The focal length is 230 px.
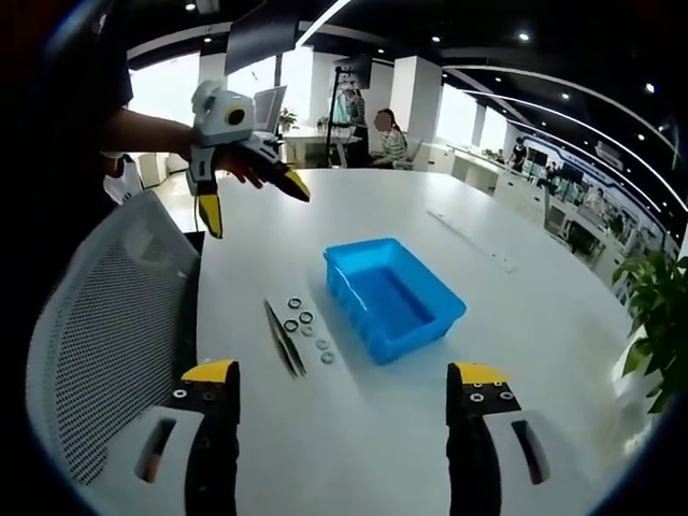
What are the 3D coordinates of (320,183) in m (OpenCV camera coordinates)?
(-0.085, -0.262, 0.715)

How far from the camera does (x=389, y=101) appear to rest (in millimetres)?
3728

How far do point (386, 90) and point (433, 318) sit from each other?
15.961 feet

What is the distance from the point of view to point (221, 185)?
2.130ft

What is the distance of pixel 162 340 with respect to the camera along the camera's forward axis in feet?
0.628

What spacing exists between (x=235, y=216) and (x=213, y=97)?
0.326 meters

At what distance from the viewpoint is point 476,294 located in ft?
1.129

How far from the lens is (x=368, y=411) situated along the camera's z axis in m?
0.186

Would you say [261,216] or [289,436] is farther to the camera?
[261,216]

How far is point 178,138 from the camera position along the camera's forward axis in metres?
0.211

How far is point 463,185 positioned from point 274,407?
122.0 centimetres

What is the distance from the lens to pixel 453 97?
367.7 cm

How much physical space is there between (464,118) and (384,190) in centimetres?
537.5

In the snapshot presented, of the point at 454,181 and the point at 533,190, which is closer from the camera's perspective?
the point at 454,181

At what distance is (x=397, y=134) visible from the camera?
209.5 cm

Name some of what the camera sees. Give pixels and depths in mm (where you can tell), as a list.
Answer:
- blue plastic container (392, 296): 320 mm
- grey mesh chair (108, 323)

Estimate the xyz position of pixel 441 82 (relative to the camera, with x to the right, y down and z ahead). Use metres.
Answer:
(2.046, -3.904, 3.433)

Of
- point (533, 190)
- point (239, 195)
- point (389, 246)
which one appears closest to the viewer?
point (389, 246)
